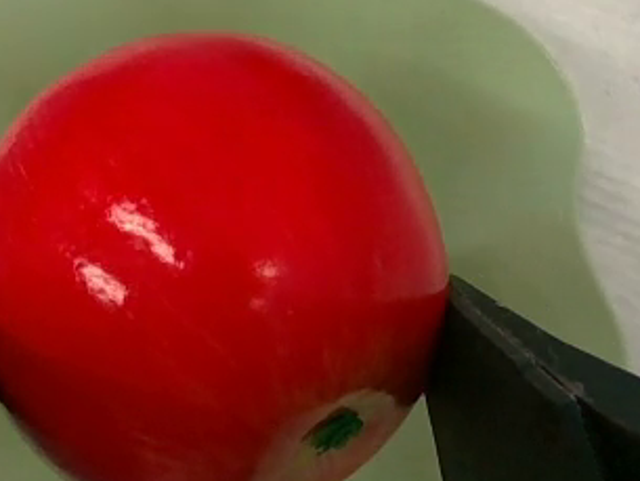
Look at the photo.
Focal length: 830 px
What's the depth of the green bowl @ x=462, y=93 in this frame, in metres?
0.213
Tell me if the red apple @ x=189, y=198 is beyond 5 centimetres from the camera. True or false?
true
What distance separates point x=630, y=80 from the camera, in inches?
9.7
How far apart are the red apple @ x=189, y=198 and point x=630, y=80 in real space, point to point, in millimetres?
180
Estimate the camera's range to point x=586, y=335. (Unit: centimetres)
19.0
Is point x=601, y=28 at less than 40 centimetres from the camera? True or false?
true
